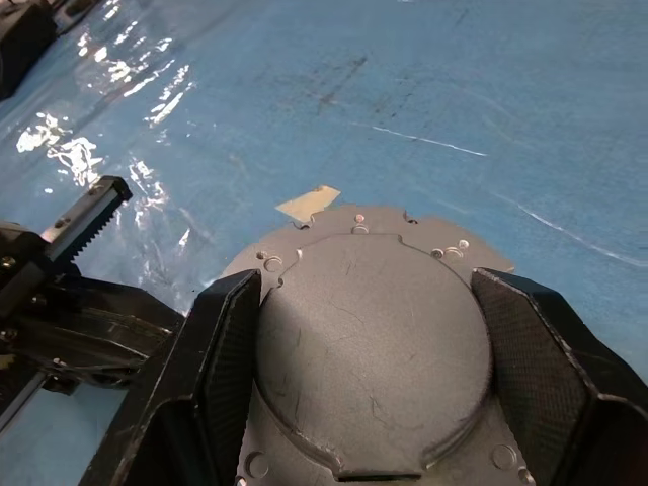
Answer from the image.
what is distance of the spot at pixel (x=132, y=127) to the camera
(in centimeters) 34.3 centimeters
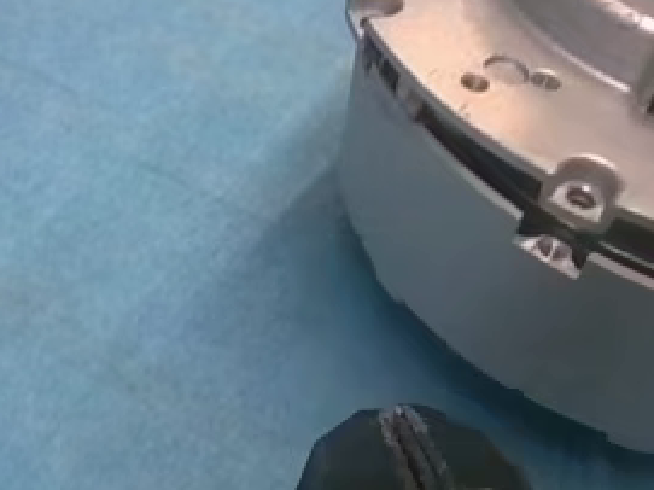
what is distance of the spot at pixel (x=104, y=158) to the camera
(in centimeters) 14.7 centimeters
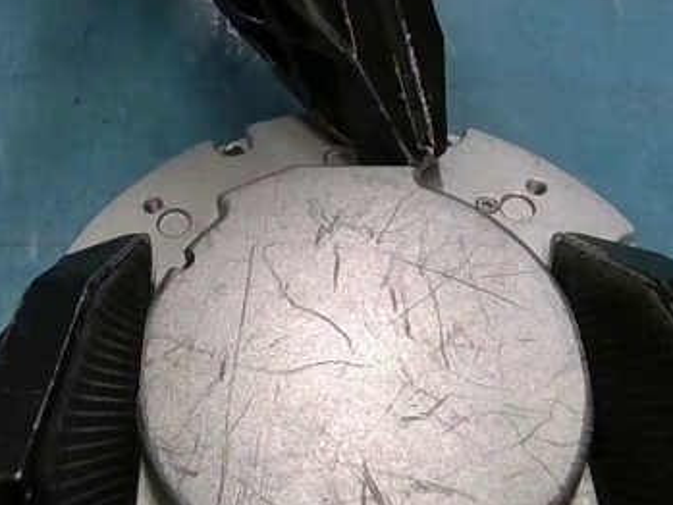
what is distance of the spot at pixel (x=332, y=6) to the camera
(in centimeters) 10.3 centimeters
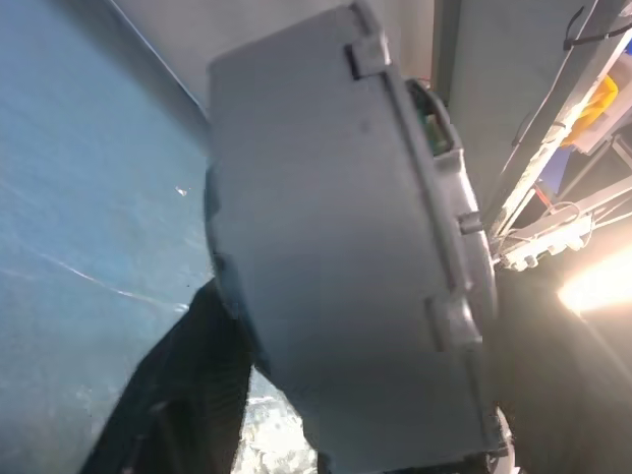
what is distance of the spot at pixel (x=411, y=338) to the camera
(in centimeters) 6.4 centimeters
